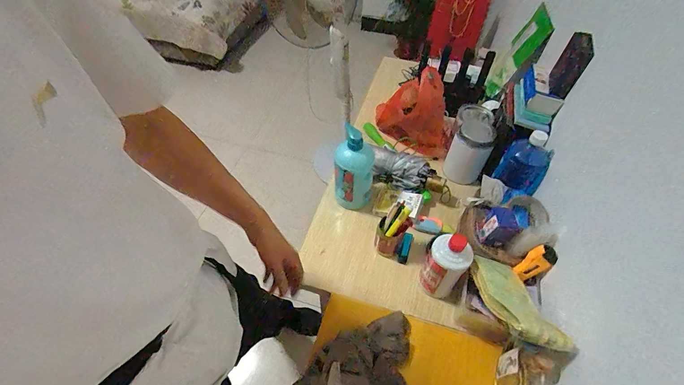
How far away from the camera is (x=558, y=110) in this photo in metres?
0.757

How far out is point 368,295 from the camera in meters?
0.771

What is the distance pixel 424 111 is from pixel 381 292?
49.3 centimetres

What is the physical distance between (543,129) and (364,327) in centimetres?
60.3

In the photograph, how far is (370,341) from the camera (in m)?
0.649

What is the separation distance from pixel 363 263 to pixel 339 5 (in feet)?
3.305

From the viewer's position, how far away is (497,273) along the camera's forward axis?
0.626 metres

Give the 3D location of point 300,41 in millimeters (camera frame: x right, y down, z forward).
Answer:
(-181, -659, 1435)

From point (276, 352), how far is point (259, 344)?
0.243 ft

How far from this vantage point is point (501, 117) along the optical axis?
0.863m

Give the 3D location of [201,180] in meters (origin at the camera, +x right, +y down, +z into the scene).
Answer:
(-0.225, -0.019, 0.525)

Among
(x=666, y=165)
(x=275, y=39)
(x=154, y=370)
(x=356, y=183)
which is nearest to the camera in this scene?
(x=154, y=370)

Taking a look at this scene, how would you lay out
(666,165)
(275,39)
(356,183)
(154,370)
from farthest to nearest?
(275,39) → (356,183) → (666,165) → (154,370)

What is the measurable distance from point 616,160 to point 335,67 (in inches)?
46.73

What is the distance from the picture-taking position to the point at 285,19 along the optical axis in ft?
4.374

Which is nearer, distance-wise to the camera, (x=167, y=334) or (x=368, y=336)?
(x=167, y=334)

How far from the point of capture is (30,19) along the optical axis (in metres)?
0.219

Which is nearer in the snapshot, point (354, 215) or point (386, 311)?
point (386, 311)

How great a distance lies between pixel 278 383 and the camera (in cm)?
128.5

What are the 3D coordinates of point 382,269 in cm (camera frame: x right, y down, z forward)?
(9.6, 18.5, 78.8)

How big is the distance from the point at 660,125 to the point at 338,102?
1325mm

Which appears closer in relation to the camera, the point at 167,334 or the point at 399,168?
the point at 167,334

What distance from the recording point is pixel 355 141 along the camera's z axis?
2.436 feet
